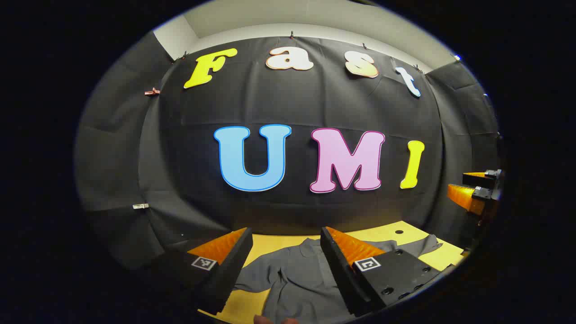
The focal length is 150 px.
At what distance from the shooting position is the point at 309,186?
61.1 cm

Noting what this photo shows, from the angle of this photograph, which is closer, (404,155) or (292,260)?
(292,260)

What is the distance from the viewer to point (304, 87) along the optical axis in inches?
22.28

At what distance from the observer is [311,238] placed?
665 millimetres

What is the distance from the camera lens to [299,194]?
62.1 centimetres

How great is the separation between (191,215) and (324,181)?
0.736m

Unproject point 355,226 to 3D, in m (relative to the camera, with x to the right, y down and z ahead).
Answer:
(0.364, 0.369, 0.645)

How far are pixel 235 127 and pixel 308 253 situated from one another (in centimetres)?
71.1

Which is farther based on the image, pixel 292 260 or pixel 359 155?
pixel 359 155

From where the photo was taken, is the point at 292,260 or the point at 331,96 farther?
the point at 331,96

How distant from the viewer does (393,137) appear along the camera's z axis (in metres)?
0.565

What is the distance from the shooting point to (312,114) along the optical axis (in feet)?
1.890

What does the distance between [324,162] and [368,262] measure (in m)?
0.549

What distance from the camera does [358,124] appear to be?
56.9cm

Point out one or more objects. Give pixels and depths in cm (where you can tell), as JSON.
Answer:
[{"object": "yellow table", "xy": [382, 235], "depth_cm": 56.4}, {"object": "grey garment", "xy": [292, 278]}]

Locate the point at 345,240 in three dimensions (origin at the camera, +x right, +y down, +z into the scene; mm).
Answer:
(54, 78, 109)

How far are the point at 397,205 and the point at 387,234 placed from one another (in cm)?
19.3

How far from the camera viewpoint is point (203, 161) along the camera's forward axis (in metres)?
0.593
